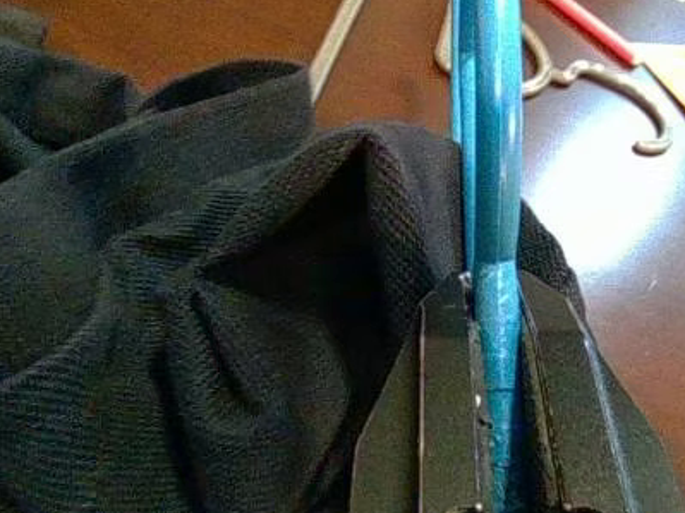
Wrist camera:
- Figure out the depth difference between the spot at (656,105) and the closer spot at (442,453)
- Around 32.3 centimetres.
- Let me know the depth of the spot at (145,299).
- Around 12.6 centimetres.
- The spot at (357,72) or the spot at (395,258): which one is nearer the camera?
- The spot at (395,258).
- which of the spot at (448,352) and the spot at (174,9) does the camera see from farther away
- The spot at (174,9).
